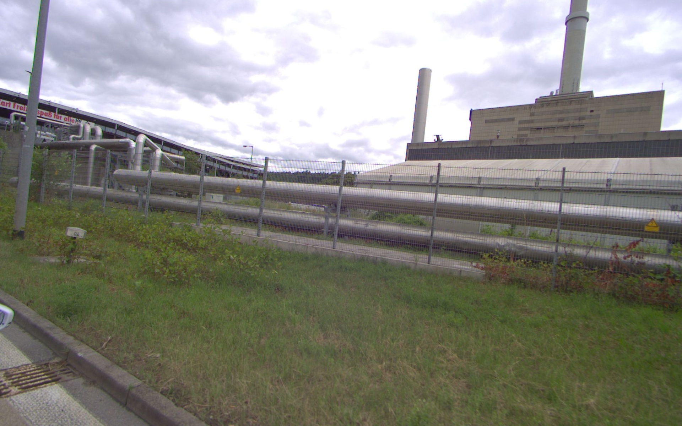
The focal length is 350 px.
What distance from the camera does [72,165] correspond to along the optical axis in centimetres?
1465

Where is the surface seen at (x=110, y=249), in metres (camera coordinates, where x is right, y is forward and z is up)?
(-4.72, 7.14, -0.54)

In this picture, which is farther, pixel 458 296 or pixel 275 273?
pixel 275 273

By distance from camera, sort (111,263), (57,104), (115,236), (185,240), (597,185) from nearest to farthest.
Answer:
(111,263)
(185,240)
(115,236)
(597,185)
(57,104)

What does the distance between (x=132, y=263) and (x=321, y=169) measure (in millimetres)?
4961

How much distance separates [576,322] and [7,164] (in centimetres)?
2434

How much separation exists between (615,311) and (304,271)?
5.68 metres

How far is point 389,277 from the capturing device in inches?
292

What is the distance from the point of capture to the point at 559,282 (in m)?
7.32

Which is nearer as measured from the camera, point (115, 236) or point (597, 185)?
point (115, 236)

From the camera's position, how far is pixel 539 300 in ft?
21.1

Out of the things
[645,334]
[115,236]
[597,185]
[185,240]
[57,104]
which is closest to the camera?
[645,334]

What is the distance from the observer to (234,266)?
22.0 ft

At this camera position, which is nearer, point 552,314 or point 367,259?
point 552,314

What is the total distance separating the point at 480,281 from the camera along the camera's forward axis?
24.7 feet

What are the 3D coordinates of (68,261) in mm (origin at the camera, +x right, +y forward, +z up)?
(-4420, 5655, -602)

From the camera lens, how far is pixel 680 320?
5.80 metres

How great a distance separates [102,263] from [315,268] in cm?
399

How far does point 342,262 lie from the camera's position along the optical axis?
842 centimetres

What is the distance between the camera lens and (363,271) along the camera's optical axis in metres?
7.82

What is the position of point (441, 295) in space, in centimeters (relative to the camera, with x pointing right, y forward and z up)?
(170, 601, -121)

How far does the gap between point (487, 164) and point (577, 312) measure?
101 ft

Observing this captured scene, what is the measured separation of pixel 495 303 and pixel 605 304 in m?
2.19
